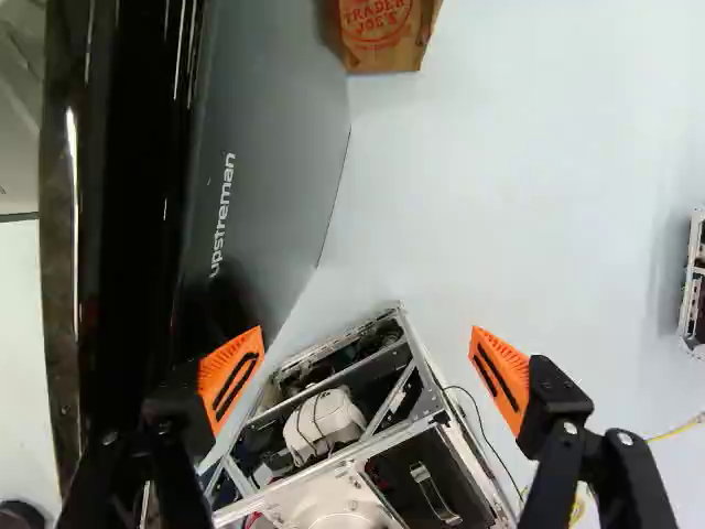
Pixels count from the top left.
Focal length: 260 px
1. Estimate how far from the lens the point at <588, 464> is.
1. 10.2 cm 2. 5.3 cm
1
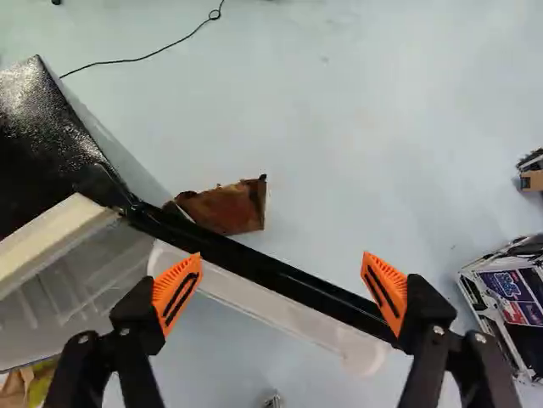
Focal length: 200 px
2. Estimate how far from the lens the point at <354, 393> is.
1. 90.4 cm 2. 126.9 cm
1
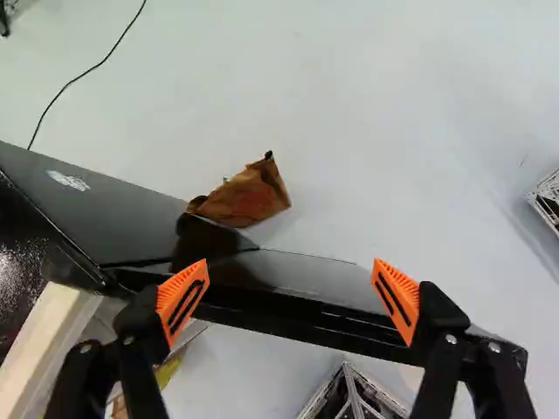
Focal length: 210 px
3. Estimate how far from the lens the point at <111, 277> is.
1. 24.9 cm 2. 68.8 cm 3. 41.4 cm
1
